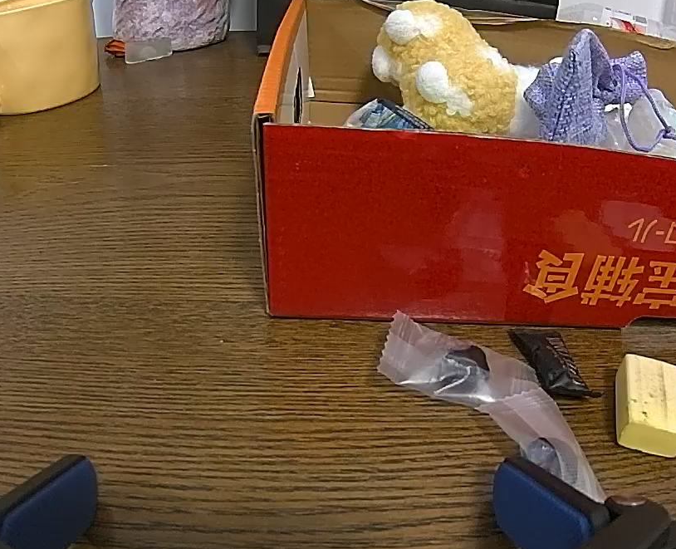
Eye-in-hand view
[request] Camera distance of the surface at [639, 100]? [centimeters] Leave out the unit.
[reply] 23.8
[request] Would you say the surface at [526, 513] lies more than 6 cm from where the camera is? Return a boolean.
[reply] true
[request] Checking: how far is the surface at [115, 286] from my camera right now? [centimeters] Leave out the unit.
[reply] 22.2
[request] Which lies at the greater depth: the surface at [137, 3] or the surface at [453, 301]?
[reply] surface at [137, 3]
